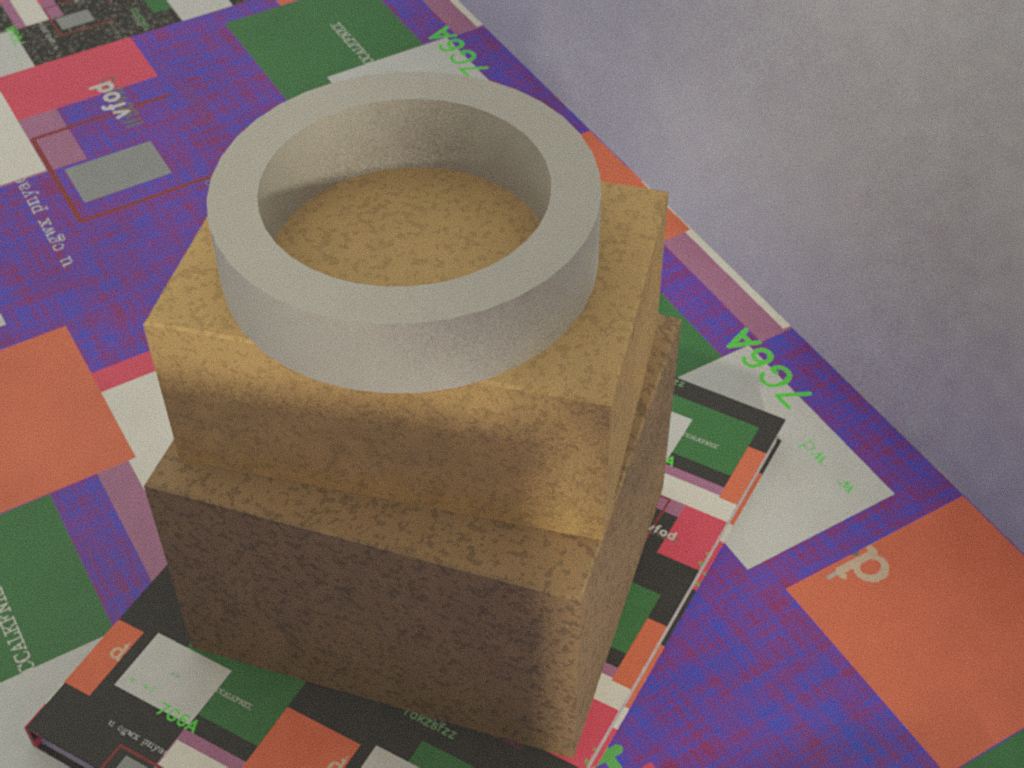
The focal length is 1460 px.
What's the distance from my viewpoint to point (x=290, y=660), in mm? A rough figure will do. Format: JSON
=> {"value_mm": 461}
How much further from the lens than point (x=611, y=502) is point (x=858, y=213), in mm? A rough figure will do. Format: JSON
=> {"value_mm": 121}
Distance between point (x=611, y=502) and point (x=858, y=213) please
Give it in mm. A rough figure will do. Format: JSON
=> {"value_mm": 181}
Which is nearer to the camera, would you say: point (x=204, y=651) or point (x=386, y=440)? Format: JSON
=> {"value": "point (x=386, y=440)"}
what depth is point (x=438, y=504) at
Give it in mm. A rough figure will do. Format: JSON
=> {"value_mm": 405}
